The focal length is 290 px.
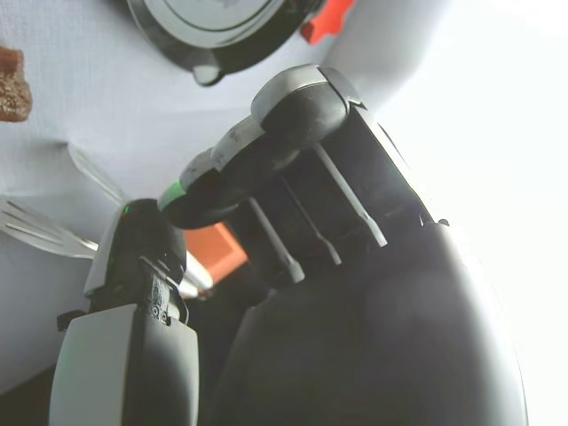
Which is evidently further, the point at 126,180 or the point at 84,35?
the point at 126,180

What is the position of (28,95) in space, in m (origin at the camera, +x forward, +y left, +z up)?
(0.145, 0.141, 0.067)

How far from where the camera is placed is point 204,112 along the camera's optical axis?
0.963 ft

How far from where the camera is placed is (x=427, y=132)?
358mm

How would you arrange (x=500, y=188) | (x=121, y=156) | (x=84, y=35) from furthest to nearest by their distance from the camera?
(x=500, y=188)
(x=121, y=156)
(x=84, y=35)

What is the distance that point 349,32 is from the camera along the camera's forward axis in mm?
349

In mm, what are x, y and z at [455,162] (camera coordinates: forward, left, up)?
(359, -186, 78)

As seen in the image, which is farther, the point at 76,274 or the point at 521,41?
the point at 76,274

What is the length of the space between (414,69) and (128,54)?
291 millimetres

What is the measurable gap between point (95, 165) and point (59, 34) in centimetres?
12.0

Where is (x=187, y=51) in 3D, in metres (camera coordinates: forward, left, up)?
(0.206, 0.082, 0.124)

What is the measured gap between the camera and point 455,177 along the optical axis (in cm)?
36.5

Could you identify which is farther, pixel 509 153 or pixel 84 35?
pixel 509 153

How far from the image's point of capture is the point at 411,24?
0.319 metres

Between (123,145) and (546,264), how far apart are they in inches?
18.88

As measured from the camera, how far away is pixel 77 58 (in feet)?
0.569

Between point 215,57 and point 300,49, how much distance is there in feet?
0.412

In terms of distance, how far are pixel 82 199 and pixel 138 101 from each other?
0.380ft

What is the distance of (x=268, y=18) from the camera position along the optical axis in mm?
237

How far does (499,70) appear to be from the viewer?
303 mm

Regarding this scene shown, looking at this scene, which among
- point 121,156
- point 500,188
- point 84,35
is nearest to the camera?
point 84,35

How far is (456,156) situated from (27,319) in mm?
597

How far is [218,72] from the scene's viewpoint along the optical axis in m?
0.230
